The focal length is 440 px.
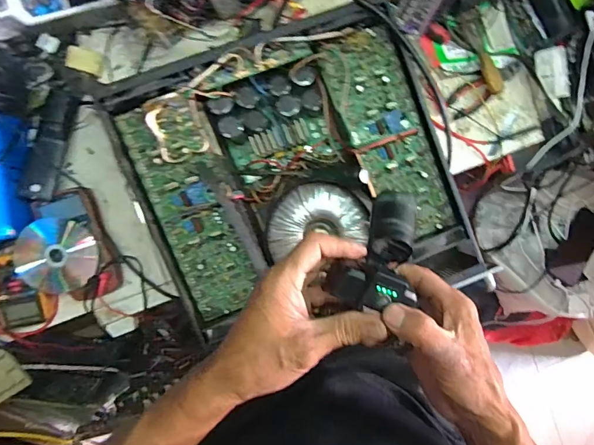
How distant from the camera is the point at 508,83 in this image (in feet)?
2.369

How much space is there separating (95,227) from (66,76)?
9.40 inches

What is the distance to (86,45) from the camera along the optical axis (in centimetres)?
76.5

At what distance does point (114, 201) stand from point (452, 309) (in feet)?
2.045

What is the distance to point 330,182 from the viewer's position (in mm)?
645

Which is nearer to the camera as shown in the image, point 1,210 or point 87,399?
point 1,210

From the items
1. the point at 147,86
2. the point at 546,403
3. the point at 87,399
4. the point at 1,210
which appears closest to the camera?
the point at 147,86

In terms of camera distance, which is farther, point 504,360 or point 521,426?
point 504,360

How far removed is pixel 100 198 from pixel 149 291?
17.3 centimetres

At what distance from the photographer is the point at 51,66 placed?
0.764 meters

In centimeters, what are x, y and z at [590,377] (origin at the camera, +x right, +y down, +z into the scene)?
(98.5, 52.1, 130.5)

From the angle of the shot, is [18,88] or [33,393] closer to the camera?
[18,88]

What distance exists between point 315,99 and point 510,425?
0.531 m

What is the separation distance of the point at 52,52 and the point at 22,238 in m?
0.290

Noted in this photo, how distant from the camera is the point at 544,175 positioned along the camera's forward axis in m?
0.783

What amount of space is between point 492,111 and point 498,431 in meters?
0.573

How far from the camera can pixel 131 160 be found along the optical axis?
674mm

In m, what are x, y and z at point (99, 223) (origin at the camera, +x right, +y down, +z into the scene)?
(-0.298, 0.002, 0.750)

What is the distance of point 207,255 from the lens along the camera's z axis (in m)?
0.679

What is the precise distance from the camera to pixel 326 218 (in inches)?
26.35

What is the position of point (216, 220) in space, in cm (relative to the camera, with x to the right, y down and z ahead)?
(-10.8, -0.2, 66.8)

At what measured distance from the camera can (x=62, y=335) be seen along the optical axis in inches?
39.18

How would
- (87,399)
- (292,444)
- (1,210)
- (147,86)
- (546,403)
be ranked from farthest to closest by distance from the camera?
1. (546,403)
2. (87,399)
3. (1,210)
4. (147,86)
5. (292,444)
